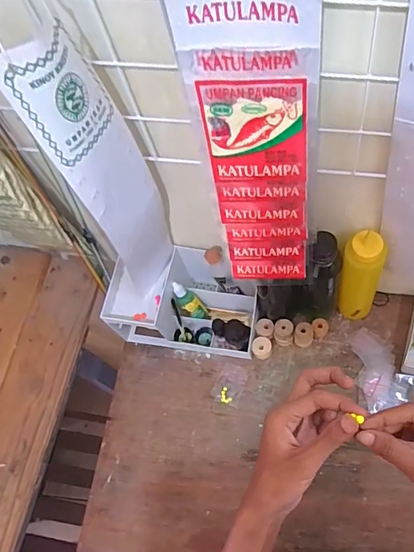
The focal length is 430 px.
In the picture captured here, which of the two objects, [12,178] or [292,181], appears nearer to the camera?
[292,181]

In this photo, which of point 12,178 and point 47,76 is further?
point 12,178

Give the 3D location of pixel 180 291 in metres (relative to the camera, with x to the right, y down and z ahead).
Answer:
(-0.036, 0.036, 0.742)

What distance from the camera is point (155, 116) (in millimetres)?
559

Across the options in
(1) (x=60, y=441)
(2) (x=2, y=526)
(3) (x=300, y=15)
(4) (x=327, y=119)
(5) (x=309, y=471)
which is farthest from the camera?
(1) (x=60, y=441)

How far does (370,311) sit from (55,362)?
521 mm

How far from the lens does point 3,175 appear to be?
2.049ft

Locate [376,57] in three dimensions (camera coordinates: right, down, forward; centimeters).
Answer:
(15.9, -18.9, 43.3)

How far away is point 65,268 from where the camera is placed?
2.640 feet

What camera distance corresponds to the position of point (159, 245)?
0.695m

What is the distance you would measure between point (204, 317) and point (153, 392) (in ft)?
0.504

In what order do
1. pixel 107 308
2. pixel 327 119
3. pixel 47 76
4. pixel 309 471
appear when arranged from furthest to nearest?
1. pixel 107 308
2. pixel 327 119
3. pixel 47 76
4. pixel 309 471

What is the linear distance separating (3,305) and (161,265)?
26.6cm

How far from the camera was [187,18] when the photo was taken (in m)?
0.410

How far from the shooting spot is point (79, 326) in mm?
740

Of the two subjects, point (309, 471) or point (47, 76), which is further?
point (47, 76)

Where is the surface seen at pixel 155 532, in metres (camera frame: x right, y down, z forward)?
(-0.082, 0.398, 0.619)

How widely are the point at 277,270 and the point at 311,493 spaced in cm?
34.8

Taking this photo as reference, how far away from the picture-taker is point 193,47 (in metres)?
0.425

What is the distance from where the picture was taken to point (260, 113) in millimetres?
453

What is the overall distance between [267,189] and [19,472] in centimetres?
52.1

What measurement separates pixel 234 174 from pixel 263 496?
1.087 feet

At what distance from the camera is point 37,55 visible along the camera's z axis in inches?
16.61
